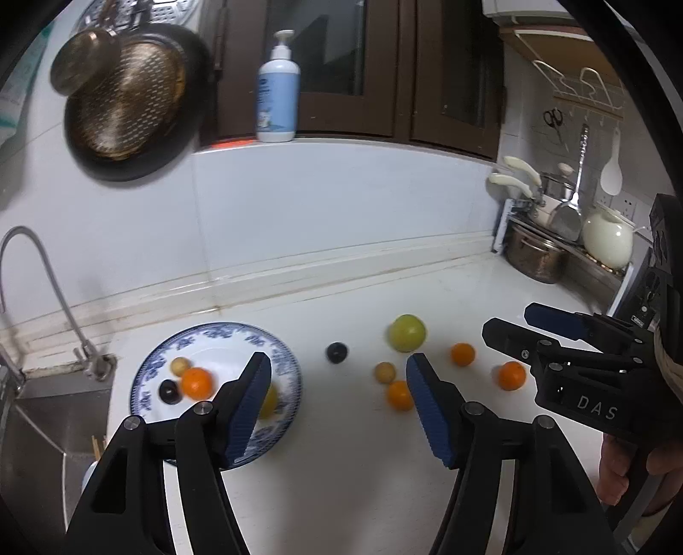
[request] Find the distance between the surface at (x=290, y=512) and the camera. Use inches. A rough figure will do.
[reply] 7 in
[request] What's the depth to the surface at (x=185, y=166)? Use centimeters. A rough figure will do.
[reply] 29 cm
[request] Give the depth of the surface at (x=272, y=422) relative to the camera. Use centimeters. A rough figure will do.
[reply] 24 cm
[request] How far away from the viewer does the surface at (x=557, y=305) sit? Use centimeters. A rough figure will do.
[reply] 46 cm
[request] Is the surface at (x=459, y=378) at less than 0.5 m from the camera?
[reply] yes
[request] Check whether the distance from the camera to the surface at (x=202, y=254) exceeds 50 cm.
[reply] no
